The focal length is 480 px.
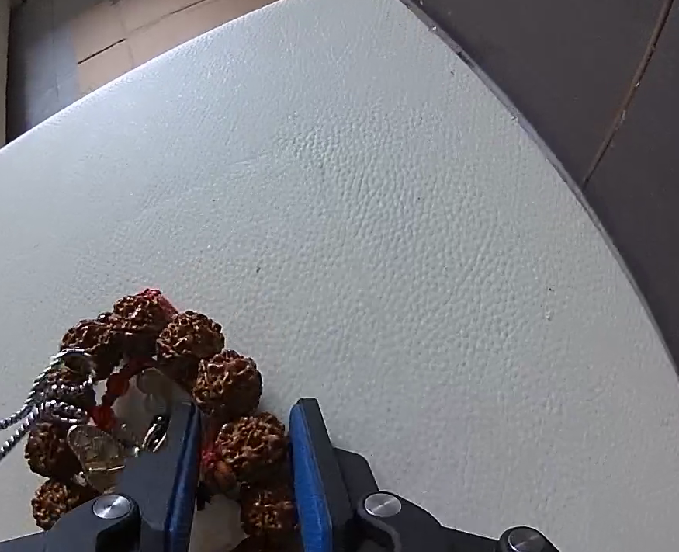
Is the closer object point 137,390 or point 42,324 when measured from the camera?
point 137,390

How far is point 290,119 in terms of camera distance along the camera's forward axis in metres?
0.169

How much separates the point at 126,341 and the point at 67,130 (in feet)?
0.405

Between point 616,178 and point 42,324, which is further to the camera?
point 616,178

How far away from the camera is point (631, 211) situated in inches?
21.38

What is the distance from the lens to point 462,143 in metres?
0.156

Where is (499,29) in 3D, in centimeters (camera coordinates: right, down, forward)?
(26.0, -37.0, 63.5)

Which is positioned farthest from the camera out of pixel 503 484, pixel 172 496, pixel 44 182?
pixel 44 182

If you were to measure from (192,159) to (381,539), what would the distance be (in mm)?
143

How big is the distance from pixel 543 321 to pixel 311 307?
0.227 ft

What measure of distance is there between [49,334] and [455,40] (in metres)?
0.826

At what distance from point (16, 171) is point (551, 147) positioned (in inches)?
27.39

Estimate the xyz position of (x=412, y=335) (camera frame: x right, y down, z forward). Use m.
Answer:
(0.021, 0.017, 0.134)

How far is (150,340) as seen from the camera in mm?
125

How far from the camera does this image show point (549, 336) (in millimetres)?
129

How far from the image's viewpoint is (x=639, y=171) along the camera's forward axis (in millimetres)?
496

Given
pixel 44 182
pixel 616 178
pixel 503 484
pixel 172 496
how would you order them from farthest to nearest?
pixel 616 178, pixel 44 182, pixel 503 484, pixel 172 496

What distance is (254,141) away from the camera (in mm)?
167

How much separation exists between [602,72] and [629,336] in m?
0.503

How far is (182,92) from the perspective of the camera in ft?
0.599

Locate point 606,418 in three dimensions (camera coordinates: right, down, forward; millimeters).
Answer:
(78, 38, 117)

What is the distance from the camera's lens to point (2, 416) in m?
0.135

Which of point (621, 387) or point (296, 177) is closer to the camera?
point (621, 387)
